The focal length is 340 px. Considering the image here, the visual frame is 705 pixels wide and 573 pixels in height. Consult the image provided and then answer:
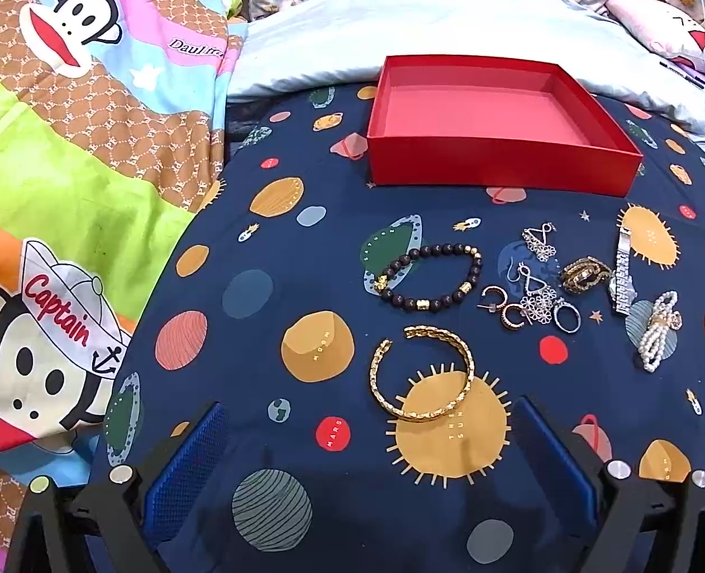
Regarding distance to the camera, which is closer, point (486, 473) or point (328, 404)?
point (486, 473)

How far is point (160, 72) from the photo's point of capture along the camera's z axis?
1.331 feet

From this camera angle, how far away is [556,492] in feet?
0.23

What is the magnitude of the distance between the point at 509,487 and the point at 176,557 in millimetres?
197

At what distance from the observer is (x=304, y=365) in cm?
20.4

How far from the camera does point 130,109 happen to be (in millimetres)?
353

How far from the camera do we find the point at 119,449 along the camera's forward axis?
0.18 m

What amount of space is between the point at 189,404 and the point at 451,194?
9.94 inches

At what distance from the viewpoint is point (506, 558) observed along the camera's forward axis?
0.392ft

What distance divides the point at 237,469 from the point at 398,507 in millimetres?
93

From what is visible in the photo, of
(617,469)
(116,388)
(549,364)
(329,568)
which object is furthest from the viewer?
(116,388)

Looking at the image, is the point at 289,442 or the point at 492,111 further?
the point at 492,111

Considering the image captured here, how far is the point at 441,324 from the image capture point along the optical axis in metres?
0.21

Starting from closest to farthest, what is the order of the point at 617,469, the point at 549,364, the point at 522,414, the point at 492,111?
the point at 617,469 → the point at 522,414 → the point at 549,364 → the point at 492,111

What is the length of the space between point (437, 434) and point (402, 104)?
14.60 inches

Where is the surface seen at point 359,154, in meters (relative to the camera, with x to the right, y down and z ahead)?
(0.006, -0.130, 0.323)

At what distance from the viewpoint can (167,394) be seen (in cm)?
20.6

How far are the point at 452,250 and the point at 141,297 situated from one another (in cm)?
30.6

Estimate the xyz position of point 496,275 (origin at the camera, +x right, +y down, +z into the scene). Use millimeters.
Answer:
(97, -8, 219)

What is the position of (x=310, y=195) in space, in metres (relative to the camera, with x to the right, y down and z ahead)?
(-0.037, -0.081, 0.298)

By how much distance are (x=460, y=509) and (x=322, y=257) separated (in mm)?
190

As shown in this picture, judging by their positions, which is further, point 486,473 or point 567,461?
point 486,473

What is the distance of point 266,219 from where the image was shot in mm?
291
